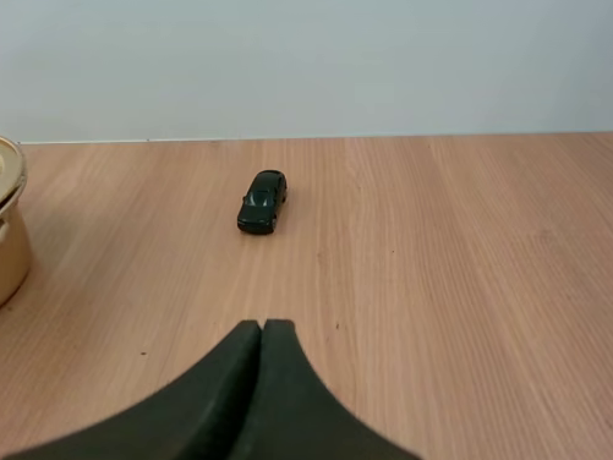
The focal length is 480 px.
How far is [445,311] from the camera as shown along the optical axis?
289 millimetres

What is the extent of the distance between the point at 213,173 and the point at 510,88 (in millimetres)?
295

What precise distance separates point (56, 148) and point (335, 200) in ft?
0.99

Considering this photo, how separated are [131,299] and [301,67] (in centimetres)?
26.0

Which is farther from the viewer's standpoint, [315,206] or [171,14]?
[171,14]

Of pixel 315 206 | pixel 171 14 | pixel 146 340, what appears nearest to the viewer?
pixel 146 340

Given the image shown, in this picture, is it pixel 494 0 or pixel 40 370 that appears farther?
pixel 494 0

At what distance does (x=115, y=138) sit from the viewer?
493 mm

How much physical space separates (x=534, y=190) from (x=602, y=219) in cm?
5.7

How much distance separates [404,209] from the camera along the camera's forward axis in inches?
14.82

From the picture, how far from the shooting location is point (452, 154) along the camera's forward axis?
1.460ft

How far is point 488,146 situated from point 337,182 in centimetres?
16.2

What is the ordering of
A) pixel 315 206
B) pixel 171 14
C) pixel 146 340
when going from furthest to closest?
pixel 171 14, pixel 315 206, pixel 146 340

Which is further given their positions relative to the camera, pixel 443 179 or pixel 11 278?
pixel 443 179

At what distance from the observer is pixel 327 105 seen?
1.518 ft

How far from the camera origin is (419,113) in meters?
0.46

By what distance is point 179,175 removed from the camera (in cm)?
43.5

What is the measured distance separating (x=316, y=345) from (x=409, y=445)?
74mm

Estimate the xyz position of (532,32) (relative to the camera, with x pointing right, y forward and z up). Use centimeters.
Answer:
(20.4, 41.3, 17.9)

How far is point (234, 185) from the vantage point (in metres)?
0.42

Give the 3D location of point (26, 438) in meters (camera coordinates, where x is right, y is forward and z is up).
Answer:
(-0.137, 0.238, -0.102)

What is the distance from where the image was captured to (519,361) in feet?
0.85

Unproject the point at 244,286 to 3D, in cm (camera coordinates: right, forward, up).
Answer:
(-4.1, 31.6, -3.7)
